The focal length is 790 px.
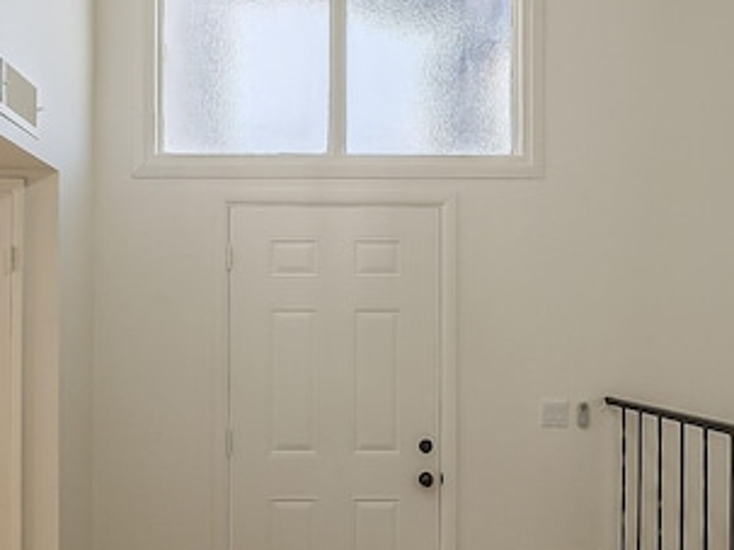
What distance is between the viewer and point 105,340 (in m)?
3.43

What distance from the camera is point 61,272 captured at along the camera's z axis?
2.99 m

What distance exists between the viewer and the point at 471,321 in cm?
353

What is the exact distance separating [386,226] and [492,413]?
96cm

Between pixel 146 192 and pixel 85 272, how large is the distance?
1.47ft

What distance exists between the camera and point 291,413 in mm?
3491

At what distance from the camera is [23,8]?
260cm

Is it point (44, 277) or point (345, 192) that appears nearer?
point (44, 277)

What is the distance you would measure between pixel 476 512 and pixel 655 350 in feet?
3.55

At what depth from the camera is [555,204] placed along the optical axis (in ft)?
11.8

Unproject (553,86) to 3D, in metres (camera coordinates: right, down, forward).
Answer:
(0.83, -0.84, 3.65)

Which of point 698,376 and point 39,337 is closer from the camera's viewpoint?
point 39,337

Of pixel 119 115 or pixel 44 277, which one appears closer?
pixel 44 277

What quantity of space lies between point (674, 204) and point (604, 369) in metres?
0.81

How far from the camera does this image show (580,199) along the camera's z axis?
3.61 meters

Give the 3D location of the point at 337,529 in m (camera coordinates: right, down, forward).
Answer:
(-0.13, 1.14, 3.46)

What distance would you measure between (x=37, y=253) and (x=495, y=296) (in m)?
1.92

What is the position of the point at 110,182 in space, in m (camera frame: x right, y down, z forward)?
(-1.14, -0.40, 3.49)

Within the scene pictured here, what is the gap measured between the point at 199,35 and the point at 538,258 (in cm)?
185

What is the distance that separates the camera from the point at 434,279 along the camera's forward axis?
140 inches

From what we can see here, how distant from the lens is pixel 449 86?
12.3 feet
